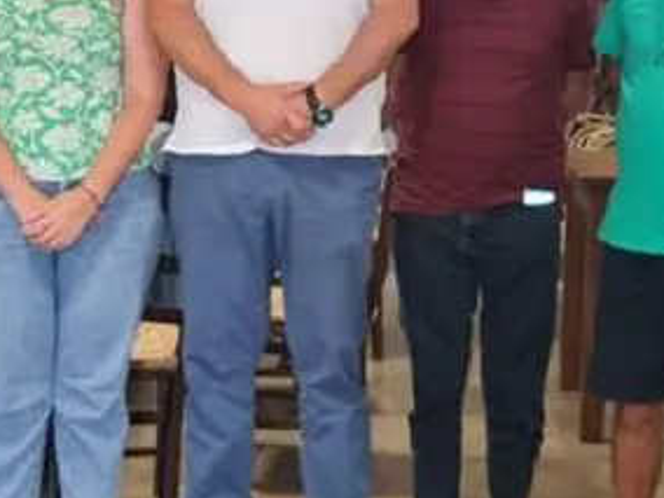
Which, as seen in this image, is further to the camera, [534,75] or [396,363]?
[396,363]

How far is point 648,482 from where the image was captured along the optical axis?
3396mm

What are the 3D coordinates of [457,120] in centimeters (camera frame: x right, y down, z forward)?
(23, -23, 324)

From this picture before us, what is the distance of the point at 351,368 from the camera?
333 centimetres

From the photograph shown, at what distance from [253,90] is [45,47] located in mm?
402

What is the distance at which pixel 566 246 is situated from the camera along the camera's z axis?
5351 millimetres

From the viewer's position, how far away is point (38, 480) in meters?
3.46

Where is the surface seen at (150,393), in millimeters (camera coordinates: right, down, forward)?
(-448, 357, 4386)

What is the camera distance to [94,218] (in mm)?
3238

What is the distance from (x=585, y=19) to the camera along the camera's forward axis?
3.33 meters

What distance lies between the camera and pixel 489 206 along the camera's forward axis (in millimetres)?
3254

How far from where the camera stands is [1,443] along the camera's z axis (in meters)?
3.36

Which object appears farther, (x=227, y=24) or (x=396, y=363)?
(x=396, y=363)

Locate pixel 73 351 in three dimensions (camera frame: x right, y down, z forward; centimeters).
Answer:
(-49, 19, 333)

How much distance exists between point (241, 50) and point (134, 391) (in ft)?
4.44

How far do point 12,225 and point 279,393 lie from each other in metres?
1.72

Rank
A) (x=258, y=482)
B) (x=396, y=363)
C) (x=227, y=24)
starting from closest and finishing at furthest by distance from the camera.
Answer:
(x=227, y=24), (x=258, y=482), (x=396, y=363)

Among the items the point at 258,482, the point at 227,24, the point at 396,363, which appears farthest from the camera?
the point at 396,363

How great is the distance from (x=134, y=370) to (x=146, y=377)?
2.3 inches

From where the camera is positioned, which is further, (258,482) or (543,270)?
(258,482)

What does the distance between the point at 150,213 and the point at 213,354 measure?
29 centimetres

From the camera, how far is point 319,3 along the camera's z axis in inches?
126

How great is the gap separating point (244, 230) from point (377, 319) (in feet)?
8.48
